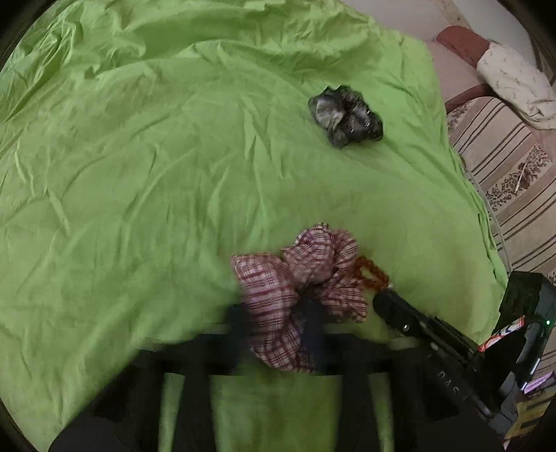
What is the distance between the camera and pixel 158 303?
95 millimetres

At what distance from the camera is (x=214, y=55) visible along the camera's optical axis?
0.18m

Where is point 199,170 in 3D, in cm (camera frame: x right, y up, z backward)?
(-5.4, 4.4, -13.9)

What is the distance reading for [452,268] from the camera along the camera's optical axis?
207mm

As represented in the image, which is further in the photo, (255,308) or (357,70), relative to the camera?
(357,70)

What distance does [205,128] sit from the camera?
0.16 metres

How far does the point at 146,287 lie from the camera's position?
0.313ft

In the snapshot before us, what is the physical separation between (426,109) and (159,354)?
1.509 ft

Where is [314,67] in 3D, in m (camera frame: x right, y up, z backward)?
(0.055, 0.239, -0.239)

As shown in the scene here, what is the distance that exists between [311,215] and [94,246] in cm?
15.1

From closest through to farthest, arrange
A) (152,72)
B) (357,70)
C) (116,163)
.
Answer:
(116,163)
(152,72)
(357,70)

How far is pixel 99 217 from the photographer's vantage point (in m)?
0.10

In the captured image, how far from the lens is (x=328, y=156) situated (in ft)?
0.68

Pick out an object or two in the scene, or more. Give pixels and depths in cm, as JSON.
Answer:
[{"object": "red-and-white plaid fabric scrunchie", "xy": [299, 299], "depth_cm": 10.0}, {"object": "green bedsheet", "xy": [139, 174], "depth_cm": 11.9}]

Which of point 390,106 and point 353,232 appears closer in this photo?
point 353,232

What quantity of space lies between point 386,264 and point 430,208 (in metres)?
0.15

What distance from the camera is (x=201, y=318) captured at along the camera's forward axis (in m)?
0.10

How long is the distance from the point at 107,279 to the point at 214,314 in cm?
6.3
